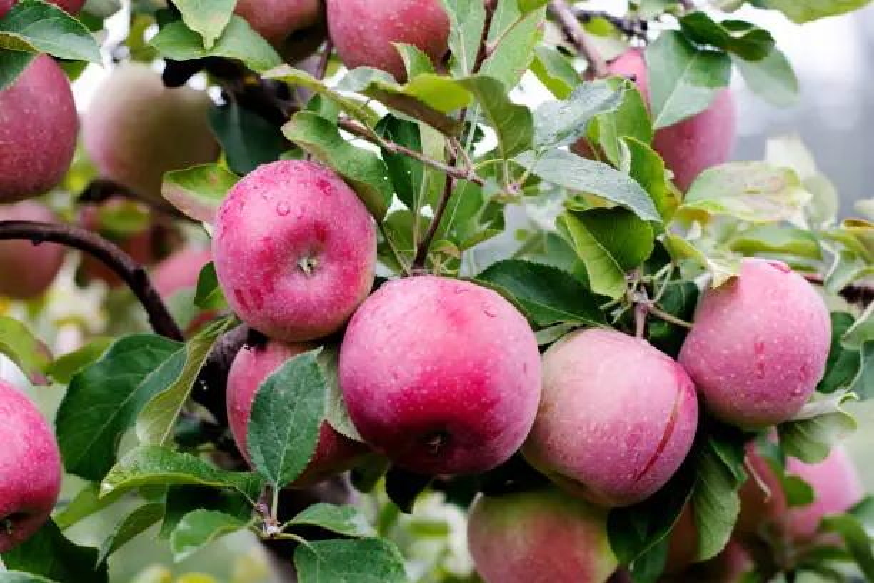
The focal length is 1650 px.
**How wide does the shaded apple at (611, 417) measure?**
I'd put it at 7.3 cm.

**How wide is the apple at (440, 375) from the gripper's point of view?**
It measures about 7.7 cm.

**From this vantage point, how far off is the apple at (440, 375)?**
The depth is 63.3 cm.

